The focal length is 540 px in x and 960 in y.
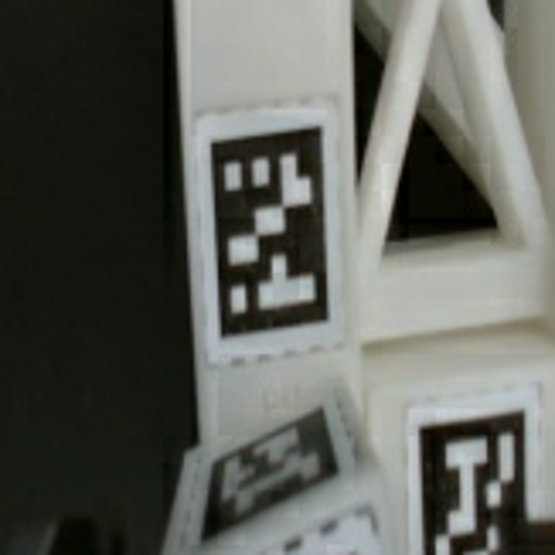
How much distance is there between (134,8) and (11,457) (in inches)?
4.10

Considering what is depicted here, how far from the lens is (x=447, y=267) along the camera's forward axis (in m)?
0.11

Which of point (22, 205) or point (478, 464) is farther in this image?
point (22, 205)

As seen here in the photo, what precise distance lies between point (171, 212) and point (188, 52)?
0.10 metres

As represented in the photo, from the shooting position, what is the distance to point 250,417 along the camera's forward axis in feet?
0.34

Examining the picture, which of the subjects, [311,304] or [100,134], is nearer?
[311,304]

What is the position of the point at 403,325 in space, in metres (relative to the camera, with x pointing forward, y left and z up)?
(0.111, -0.026, -0.006)

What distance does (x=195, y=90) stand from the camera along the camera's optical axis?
0.322 feet

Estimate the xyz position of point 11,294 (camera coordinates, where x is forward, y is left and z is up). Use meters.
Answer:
(0.196, 0.096, -0.003)

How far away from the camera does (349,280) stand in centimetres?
10.2

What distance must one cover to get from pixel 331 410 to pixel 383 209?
1.14 inches

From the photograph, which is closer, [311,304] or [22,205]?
[311,304]

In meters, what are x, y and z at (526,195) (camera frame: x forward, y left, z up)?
(0.113, -0.052, 0.010)

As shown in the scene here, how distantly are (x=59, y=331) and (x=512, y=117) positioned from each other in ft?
0.52

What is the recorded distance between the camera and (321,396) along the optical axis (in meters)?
0.10

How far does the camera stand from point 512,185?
11.3 centimetres

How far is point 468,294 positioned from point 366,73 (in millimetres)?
81

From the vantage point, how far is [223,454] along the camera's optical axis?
9.6 cm

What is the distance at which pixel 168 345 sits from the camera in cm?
19.9

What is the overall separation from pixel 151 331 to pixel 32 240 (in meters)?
0.05

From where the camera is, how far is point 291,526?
0.07 metres
